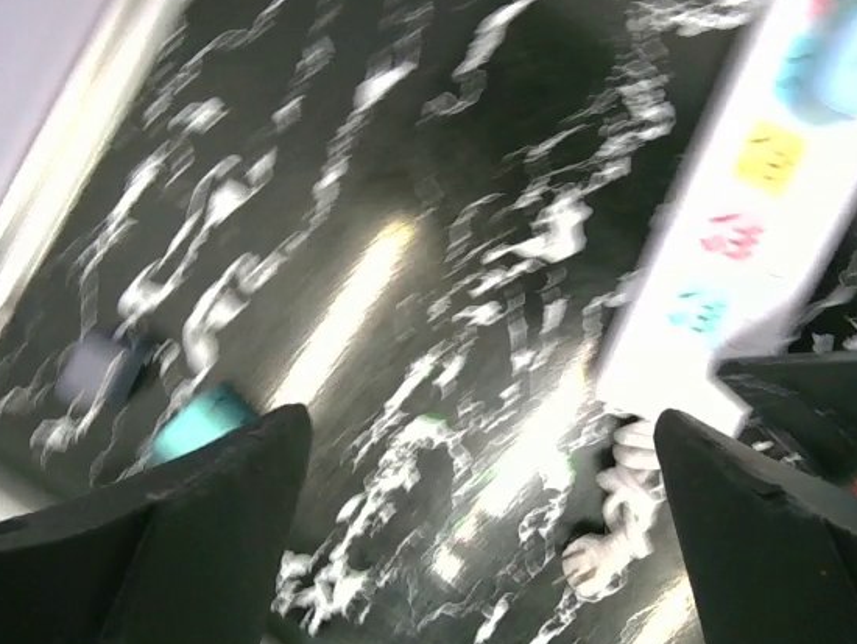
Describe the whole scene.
A blurry view looks past two dark gripper jaws onto a shiny dark surface with white marble-like veins and bright light reflections. A white strip with colourful printed marks lies on the right, with a pale twisted, rope-like object near its lower end. A teal object and a greyish one sit on the left.
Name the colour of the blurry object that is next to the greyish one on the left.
Teal
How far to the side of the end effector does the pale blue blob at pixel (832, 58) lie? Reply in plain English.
My estimate is 0.146 m right.
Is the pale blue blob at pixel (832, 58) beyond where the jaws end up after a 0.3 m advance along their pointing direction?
no
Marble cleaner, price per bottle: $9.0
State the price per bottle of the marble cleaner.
$9.0
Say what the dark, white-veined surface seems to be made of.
It seems to be polished marble or a marble-look material.
